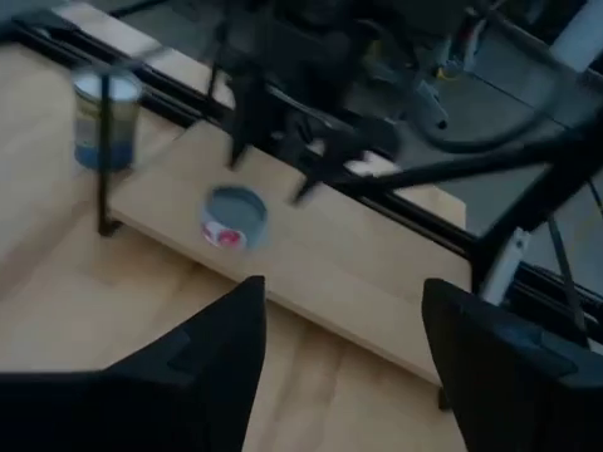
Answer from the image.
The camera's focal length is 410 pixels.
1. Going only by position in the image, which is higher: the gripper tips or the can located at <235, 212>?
In the image, the can located at <235, 212> appears higher than the gripper tips.
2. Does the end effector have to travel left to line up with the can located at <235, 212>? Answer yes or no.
yes
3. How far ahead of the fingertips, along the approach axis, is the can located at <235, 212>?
27.8 centimetres along the approach axis.
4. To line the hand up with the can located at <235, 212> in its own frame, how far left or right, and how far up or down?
Move 8.8 centimetres to the left and 6.3 centimetres down.
